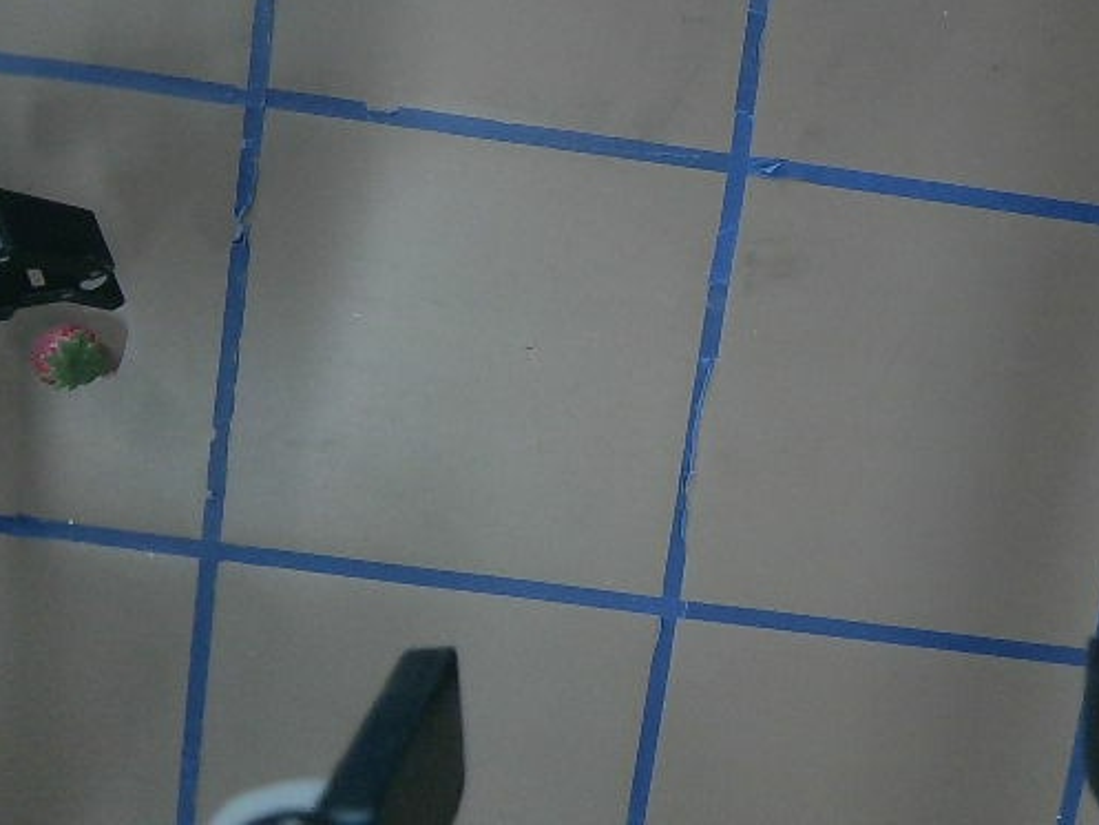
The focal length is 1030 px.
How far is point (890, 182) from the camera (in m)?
0.53
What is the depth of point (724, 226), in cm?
52.9
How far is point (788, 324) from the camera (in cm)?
53.6
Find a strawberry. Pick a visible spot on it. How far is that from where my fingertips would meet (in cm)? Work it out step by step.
Where the fingertips would meet: at (766, 667), depth ≈ 16.0 cm
Strawberry: at (69, 354), depth ≈ 50.8 cm
Ahead = object depth - fingertip depth = 50.8 - 16.0 = 34.8 cm
Right of the fingertips ≈ -31.9 cm
Down from the fingertips ≈ -2.9 cm
Distance = sqrt(ahead^2 + right^2 + down^2) = sqrt(34.8^2 + (-31.9)^2 + (-2.9)^2) = 47.3 cm
